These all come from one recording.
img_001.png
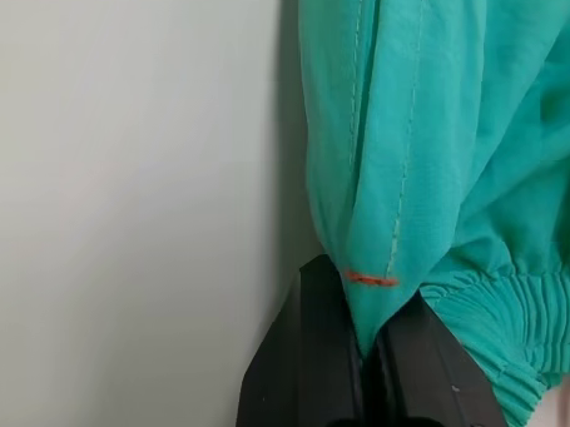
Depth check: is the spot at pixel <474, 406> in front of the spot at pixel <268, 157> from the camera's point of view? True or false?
True
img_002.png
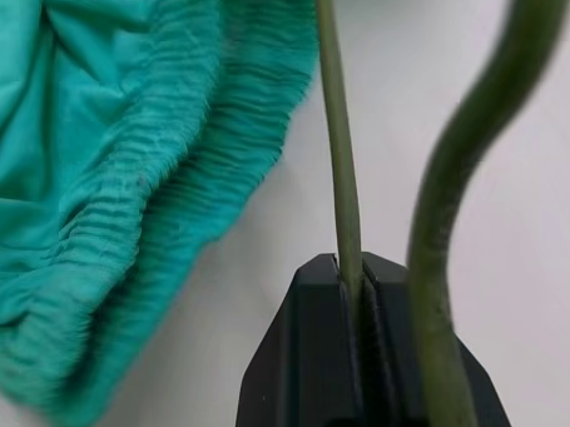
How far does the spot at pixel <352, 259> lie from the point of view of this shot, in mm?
The camera is 80 mm from the spot at pixel <352, 259>.
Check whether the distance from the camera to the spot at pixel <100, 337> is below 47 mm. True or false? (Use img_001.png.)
False
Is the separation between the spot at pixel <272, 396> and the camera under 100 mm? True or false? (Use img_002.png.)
True
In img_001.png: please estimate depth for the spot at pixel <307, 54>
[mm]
I'd estimate 86 mm.
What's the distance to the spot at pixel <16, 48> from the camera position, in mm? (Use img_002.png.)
About 116 mm from the camera.
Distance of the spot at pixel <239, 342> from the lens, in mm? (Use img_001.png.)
I'd estimate 96 mm.
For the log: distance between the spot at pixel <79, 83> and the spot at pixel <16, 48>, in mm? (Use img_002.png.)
Somewhere around 15 mm.
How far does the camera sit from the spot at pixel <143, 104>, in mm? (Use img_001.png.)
It's about 99 mm away.
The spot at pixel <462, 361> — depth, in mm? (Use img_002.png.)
The camera is 64 mm from the spot at pixel <462, 361>.
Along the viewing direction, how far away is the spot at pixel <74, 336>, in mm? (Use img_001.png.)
About 90 mm.
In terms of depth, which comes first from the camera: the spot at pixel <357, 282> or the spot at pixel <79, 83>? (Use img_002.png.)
The spot at pixel <357, 282> is nearer the lens.
